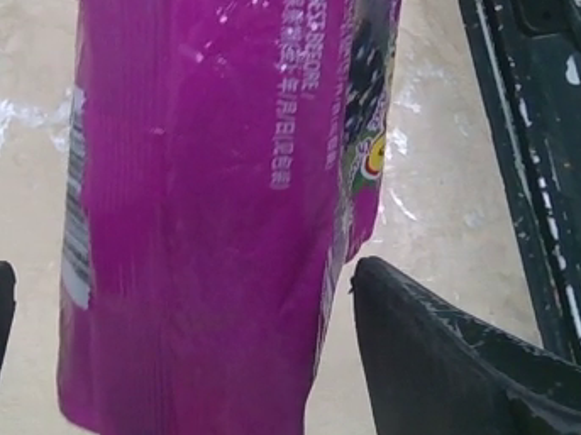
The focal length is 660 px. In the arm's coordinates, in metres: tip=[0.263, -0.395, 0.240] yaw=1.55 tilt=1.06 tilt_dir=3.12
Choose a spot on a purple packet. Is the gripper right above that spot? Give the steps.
Purple packet: pixel (207, 242)
Spot straight below the gripper: (182, 275)
Error right in the image ≈ 0.006 m
Error up in the image ≈ 0.004 m
Image right, in the arm's axes = (cos(yaw), sin(yaw)) = (cos(1.55), sin(1.55)) = (0.021, 1.000)
Image up, in the arm's axes = (-sin(yaw), cos(yaw)) = (-1.000, 0.021)
Move = error right × image right + error up × image up = 0.006 × (0.021, 1.000) + 0.004 × (-1.000, 0.021) = (-0.004, 0.006) m
Goal = tip + move = (0.263, -0.395) + (-0.004, 0.006) = (0.259, -0.389) m
Length of the move = √((-0.004)² + 0.006²) = 0.007 m
Lined up (within 0.02 m)? 0.007 < 0.02, so yes
